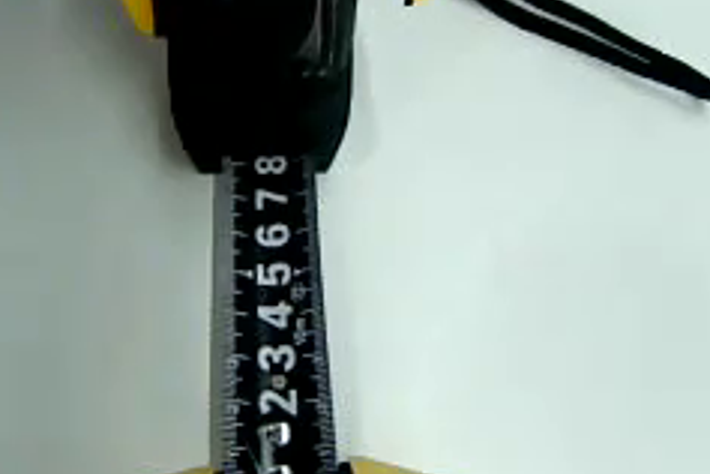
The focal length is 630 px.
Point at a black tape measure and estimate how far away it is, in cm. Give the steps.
Location: (274, 373)
Opposite edges: (220, 331), (322, 331)
Span in the image = 322 - 220 = 102 px
Real span ~ 2.1 cm
Distance from the camera = focal length * real span / span in the image = 630 * 2.1 / 102 = 13.0 cm
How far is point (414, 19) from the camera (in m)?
0.20
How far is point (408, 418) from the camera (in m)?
0.14
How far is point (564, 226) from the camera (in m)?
0.16
